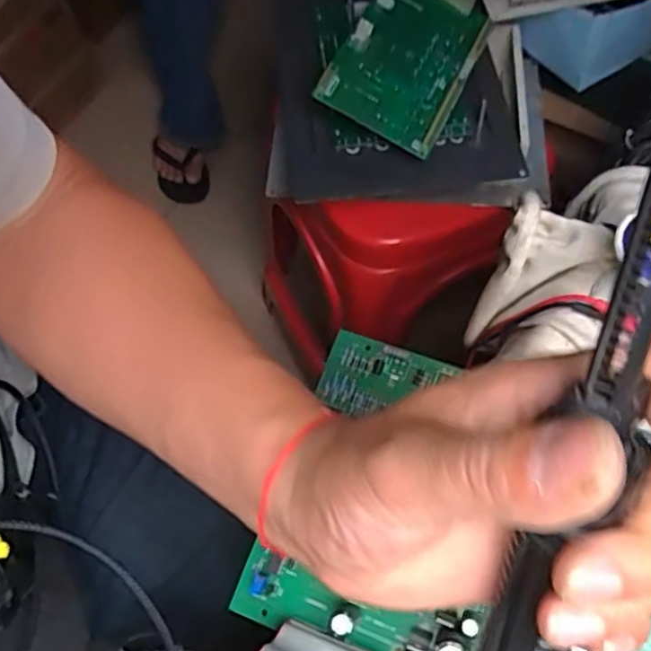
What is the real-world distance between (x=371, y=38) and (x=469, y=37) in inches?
4.10

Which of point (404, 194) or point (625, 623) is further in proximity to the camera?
point (404, 194)

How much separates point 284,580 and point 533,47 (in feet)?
2.136

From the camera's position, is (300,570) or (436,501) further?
(300,570)

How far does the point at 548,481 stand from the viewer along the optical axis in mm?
134

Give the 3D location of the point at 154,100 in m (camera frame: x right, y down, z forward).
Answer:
(-0.319, -0.428, 1.318)

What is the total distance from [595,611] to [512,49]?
2.274 ft

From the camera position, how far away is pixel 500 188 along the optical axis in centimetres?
69.5

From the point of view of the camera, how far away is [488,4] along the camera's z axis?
0.694m

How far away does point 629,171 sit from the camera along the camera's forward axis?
0.464 meters

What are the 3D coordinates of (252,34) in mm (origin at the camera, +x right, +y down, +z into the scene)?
(-126, -522, 1232)

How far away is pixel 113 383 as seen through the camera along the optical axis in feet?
0.958

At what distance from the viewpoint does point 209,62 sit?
50.08 inches

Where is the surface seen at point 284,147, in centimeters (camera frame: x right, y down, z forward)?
(-4.2, -18.8, 72.0)

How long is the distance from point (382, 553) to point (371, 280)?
22.42 inches

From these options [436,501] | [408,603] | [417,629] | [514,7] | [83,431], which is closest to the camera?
[436,501]

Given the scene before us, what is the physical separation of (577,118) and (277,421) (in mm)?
724

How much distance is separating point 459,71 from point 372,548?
1.842 ft

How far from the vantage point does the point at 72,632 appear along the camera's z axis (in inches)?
16.12

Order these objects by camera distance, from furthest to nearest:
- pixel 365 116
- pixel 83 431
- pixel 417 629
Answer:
pixel 365 116 → pixel 83 431 → pixel 417 629

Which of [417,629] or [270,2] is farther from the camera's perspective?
[270,2]

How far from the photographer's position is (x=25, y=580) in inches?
15.78

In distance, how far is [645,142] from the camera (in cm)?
50.4
